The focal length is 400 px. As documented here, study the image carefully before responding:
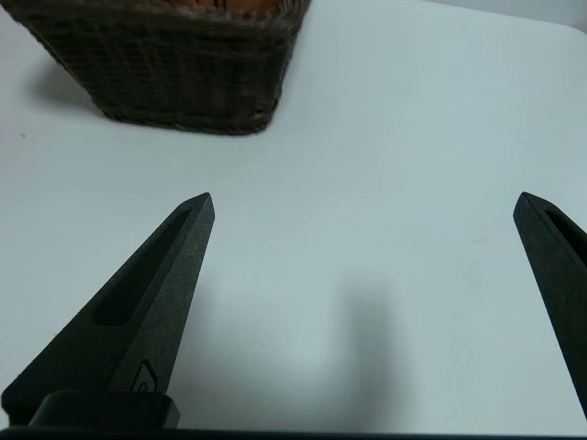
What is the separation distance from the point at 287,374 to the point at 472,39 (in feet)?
1.451

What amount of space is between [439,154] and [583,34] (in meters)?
0.373

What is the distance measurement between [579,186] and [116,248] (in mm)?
347

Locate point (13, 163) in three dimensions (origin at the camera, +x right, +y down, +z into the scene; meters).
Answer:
(-0.186, -0.037, 0.281)

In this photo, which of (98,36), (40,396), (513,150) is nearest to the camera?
(40,396)

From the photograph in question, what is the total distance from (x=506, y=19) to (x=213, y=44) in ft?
1.464

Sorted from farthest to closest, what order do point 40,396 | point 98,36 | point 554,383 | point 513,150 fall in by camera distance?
point 513,150 → point 98,36 → point 554,383 → point 40,396

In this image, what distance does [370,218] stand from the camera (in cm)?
26.9

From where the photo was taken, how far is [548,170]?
1.039 feet

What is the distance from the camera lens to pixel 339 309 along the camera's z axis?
0.738 feet

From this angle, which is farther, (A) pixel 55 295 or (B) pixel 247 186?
(B) pixel 247 186

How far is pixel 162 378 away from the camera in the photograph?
9.0 cm

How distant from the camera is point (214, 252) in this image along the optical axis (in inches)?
9.66

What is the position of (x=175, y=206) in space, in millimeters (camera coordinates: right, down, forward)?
(-76, -8, 265)

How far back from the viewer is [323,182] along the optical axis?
28.9cm

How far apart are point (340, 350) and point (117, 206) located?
165mm

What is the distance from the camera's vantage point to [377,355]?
209 millimetres

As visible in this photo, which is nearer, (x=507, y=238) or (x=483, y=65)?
(x=507, y=238)

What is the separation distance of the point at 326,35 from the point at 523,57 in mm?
231

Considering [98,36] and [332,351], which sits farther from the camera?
[98,36]

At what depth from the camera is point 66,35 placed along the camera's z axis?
25.3cm

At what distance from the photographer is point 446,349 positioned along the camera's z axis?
0.699 ft

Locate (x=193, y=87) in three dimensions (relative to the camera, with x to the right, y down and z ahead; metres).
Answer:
(-0.067, -0.091, 0.279)
